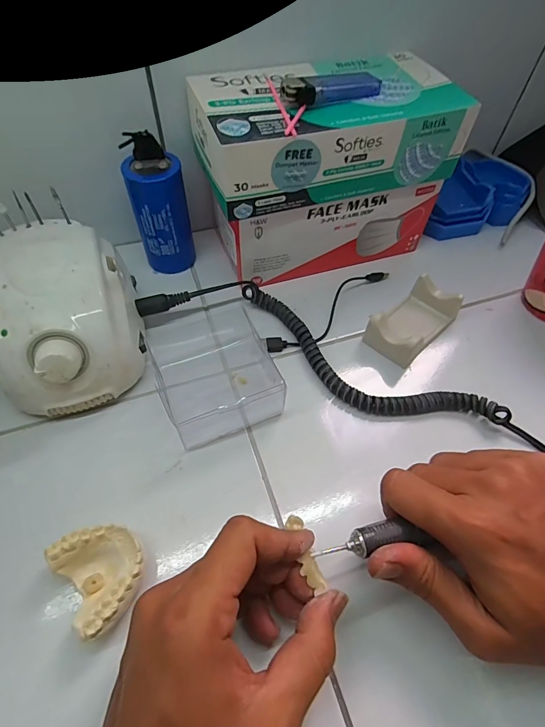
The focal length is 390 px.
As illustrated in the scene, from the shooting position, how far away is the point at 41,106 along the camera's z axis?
1.181 ft

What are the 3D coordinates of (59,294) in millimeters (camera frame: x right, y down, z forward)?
(-149, -48, 272)

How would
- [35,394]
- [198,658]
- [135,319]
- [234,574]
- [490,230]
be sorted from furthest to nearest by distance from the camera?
[490,230] → [135,319] → [35,394] → [234,574] → [198,658]

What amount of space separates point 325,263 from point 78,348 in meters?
0.244

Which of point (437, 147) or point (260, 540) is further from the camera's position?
point (437, 147)

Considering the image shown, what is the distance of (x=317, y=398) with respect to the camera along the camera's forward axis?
0.315 meters

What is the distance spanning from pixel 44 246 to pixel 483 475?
335 mm

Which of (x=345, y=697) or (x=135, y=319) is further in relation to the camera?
(x=135, y=319)

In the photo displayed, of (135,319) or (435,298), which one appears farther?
(435,298)

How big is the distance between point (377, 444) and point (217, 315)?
0.185 m

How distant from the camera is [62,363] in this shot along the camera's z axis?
25.9 centimetres

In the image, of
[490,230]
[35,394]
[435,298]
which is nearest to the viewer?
[35,394]

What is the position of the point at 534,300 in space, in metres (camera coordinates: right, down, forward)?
(0.247, -0.059, 0.366)

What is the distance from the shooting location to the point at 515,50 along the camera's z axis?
0.426 meters

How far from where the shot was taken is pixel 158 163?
0.329 metres

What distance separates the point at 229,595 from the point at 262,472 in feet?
0.371

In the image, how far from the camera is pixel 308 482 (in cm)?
28.1

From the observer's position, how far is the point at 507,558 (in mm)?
190

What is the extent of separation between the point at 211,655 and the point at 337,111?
34.6 centimetres

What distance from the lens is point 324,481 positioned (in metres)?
0.282

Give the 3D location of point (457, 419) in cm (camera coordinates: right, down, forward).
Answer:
(14.8, 4.5, 31.1)

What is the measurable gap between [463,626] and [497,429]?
0.158 meters

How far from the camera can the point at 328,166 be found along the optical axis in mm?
298
